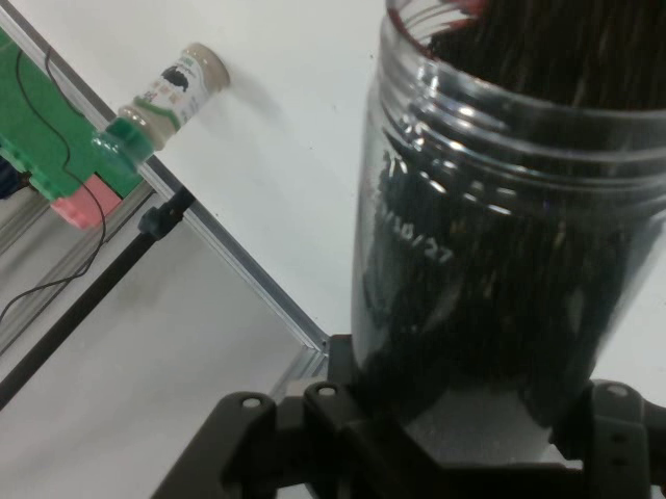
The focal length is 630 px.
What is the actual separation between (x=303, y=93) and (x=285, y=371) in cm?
78.4

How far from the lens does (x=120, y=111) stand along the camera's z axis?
43.3 centimetres

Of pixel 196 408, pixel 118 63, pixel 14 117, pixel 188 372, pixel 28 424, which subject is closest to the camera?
pixel 118 63

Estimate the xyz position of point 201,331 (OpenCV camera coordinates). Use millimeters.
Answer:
(-319, 199, 1525)

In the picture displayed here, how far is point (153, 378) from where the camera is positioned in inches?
58.01

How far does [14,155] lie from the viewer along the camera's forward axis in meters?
2.357

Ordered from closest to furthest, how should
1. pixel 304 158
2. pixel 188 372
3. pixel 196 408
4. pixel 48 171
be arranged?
pixel 304 158
pixel 196 408
pixel 188 372
pixel 48 171

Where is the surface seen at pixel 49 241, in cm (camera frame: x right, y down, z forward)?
(-116.4, -3.1, 260.5)

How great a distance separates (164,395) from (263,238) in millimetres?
839

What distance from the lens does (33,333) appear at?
2105 mm

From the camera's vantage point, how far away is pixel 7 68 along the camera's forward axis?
76.70 inches

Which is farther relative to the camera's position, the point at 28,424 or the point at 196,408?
the point at 28,424

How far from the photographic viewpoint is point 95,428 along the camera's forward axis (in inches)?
57.01

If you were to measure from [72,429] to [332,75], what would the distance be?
136.4 cm

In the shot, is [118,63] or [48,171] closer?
[118,63]

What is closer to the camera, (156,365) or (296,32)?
(296,32)

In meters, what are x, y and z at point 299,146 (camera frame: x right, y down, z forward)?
(-0.026, -0.080, 0.484)

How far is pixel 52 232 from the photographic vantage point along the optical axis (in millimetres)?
2628

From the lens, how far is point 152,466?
126.3cm

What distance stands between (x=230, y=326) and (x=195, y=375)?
140 mm

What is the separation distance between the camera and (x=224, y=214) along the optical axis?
71.4cm

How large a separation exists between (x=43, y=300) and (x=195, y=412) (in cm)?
110.8

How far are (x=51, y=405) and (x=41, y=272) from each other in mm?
1078
